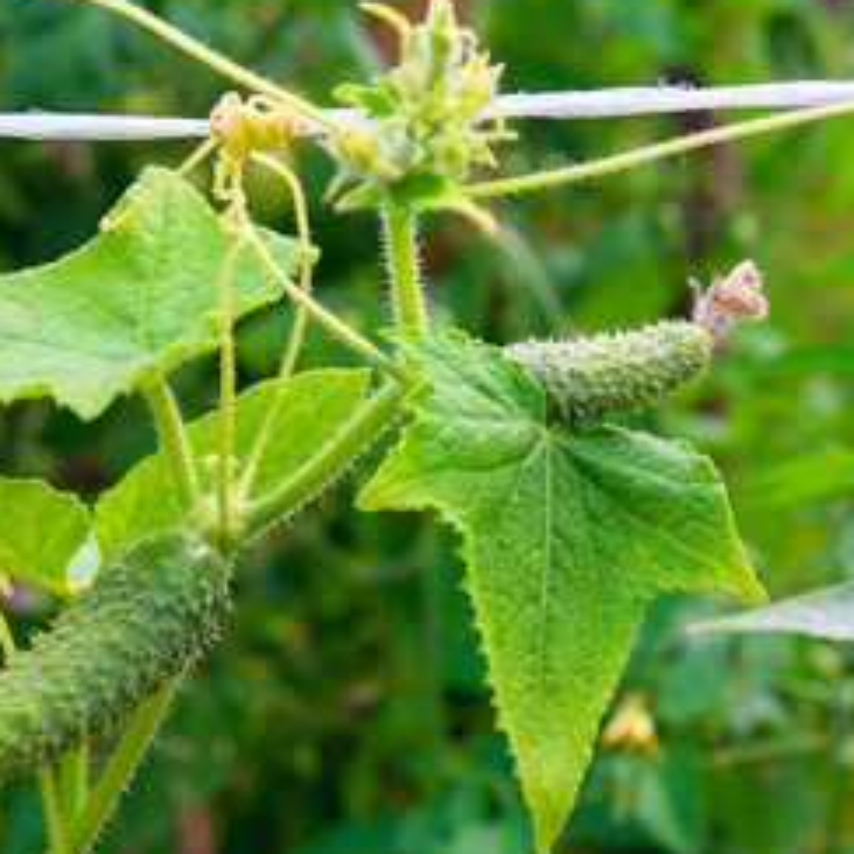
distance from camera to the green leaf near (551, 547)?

Approximately 38.5 cm.

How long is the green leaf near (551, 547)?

It comes to about 8.7 cm.

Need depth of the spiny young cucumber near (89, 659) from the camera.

The spiny young cucumber near (89, 659) sits about 37.4 cm away.

